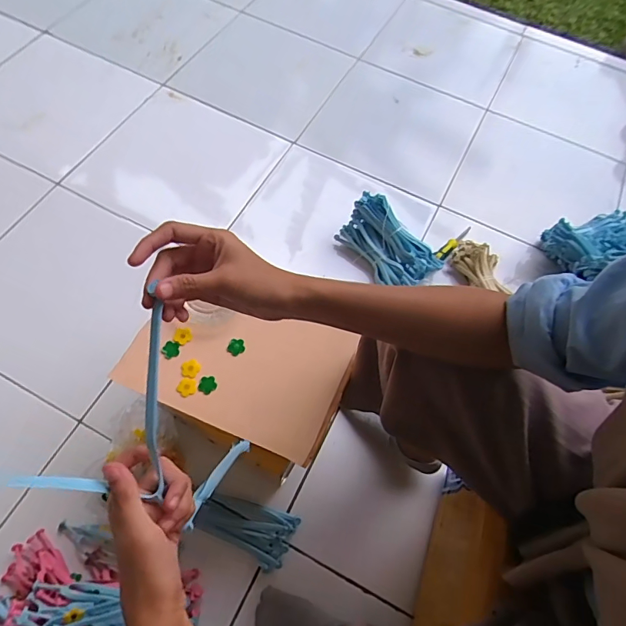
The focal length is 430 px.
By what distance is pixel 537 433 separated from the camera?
0.41 m

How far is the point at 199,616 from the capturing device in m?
0.65

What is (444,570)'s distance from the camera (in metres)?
0.58

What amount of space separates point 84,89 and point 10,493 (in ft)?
3.31

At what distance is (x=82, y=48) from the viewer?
1.11m

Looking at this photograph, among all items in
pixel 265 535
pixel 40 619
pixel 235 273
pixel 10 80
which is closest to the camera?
pixel 235 273

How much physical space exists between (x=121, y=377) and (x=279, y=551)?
0.38 metres

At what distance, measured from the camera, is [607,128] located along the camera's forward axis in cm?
130.6

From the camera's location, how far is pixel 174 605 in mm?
276

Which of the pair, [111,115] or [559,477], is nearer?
[559,477]

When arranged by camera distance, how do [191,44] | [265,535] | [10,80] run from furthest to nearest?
[191,44], [10,80], [265,535]

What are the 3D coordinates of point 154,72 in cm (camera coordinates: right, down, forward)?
(-41.2, -62.4, 111.6)

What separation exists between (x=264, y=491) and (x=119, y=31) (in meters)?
1.23

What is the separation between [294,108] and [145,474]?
1430mm

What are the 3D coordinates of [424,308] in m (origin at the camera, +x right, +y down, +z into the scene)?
(0.096, -0.004, 0.370)

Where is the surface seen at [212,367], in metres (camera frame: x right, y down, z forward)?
(-0.133, 0.073, 0.569)

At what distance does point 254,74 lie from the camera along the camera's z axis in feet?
4.45

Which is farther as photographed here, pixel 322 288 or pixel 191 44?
pixel 191 44

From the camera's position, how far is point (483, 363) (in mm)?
387

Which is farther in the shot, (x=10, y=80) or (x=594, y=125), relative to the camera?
(x=594, y=125)

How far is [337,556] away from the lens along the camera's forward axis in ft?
2.28

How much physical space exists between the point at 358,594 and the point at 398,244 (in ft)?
2.02

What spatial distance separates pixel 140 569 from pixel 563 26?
2.16 m
